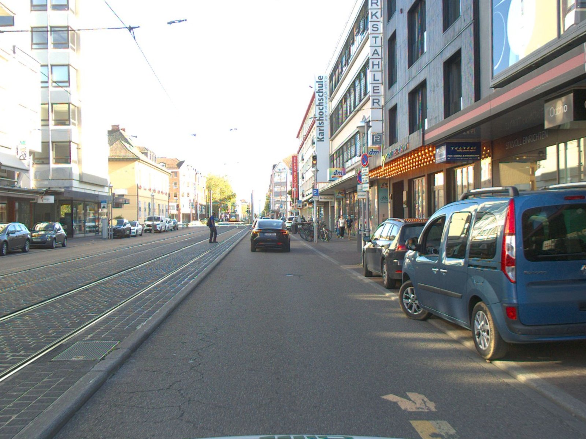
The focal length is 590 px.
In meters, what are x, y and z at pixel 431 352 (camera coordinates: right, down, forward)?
(1.60, 1.47, 6.89)

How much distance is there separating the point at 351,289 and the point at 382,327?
4505 millimetres

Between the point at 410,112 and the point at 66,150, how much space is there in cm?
4065

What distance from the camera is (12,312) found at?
926 cm

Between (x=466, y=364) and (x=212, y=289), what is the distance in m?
7.22

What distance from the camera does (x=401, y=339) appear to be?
7.64 metres

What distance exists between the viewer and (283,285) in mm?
13367

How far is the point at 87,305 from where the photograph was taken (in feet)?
33.1

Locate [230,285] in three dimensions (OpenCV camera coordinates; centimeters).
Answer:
(-143, 144, 1351)

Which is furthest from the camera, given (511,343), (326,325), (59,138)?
(59,138)

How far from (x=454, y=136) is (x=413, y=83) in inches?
376

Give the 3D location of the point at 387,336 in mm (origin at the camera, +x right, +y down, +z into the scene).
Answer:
(1227, 1455, 7733)

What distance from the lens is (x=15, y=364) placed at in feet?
19.7

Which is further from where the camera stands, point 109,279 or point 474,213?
point 109,279

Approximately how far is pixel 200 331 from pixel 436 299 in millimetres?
3292

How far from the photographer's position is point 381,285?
13342 millimetres

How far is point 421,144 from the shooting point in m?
18.3

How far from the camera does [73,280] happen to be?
14.2m

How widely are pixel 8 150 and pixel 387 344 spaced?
36.9 m

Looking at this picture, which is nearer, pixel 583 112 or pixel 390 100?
pixel 583 112

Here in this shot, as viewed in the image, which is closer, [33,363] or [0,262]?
[33,363]

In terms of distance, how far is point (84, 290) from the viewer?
12134 millimetres

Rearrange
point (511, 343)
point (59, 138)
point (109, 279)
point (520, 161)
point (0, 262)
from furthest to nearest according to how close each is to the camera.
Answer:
point (59, 138) → point (0, 262) → point (520, 161) → point (109, 279) → point (511, 343)
